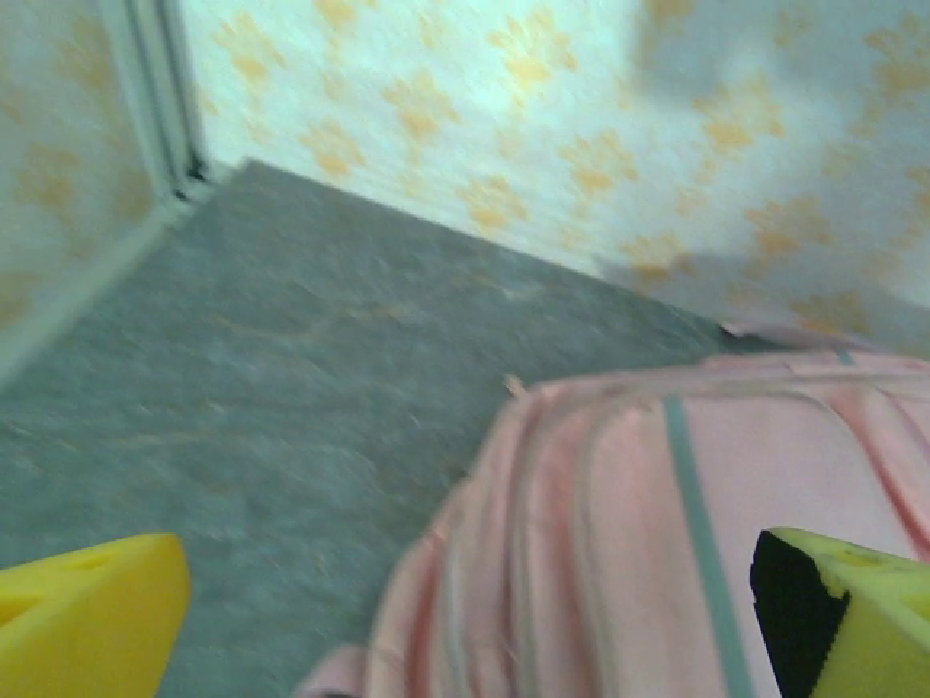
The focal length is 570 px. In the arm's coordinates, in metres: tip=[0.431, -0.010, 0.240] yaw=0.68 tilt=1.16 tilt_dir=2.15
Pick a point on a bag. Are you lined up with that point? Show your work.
Bag: pixel (579, 570)
Where the gripper would land, going straight down: below the picture
Offset right in the picture: about 0.082 m
Offset up in the picture: about 0.053 m
Picture right, in the arm's axes = (cos(yaw), sin(yaw)) = (cos(0.68), sin(0.68)) = (0.778, 0.629)
Picture up, in the arm's axes = (-sin(yaw), cos(yaw)) = (-0.629, 0.778)
Move = offset right * picture right + offset up * picture up = 0.082 * (0.778, 0.629) + 0.053 * (-0.629, 0.778) = (0.030, 0.093) m
Target = tip + move = (0.431, -0.010) + (0.030, 0.093) = (0.461, 0.083) m
Length of the move = sqrt(0.030^2 + 0.093^2) = 0.098 m
Lined up (within 0.02 m)? 0.098 >= 0.02, so no
